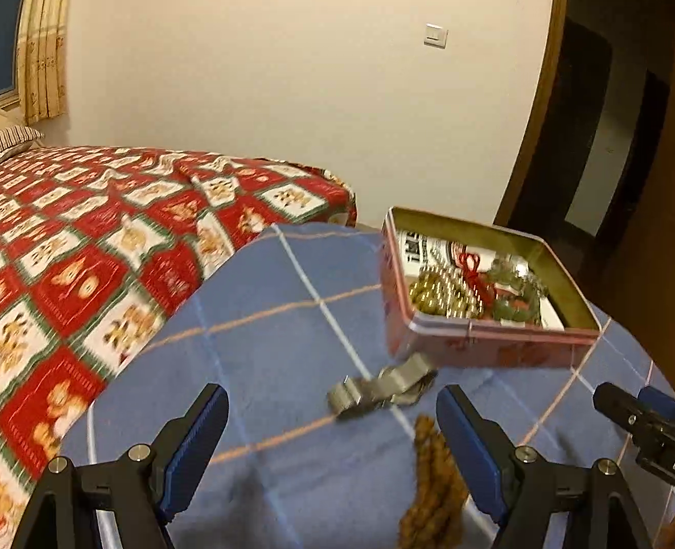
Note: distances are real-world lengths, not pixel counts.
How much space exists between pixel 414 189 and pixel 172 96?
140.8 centimetres

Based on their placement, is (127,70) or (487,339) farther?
(127,70)

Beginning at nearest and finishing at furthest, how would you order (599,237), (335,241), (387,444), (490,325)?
(387,444), (490,325), (335,241), (599,237)

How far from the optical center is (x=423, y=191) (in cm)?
132.5

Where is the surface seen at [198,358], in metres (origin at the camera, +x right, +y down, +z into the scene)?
(-0.089, 0.052, 0.183)

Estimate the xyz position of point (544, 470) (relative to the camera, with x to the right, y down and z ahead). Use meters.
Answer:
(0.055, 0.049, 0.058)

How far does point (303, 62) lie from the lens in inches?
45.70

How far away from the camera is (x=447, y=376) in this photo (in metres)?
0.21

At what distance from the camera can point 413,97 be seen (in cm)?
112.1

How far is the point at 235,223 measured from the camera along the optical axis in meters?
0.35

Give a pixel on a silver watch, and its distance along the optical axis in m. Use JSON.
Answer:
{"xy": [379, 393], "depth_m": 0.180}

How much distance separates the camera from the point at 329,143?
1338mm

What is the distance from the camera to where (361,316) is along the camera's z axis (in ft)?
0.81

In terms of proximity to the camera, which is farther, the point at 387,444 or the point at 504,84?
the point at 504,84

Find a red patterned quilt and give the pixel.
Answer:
(45,268)

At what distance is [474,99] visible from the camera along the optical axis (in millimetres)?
1040

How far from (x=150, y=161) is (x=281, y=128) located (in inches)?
37.17

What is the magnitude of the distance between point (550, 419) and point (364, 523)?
164mm

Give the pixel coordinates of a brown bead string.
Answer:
(433, 493)

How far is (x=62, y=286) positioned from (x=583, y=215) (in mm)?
3489

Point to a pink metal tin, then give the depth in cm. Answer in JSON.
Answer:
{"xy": [491, 347], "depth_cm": 20.6}
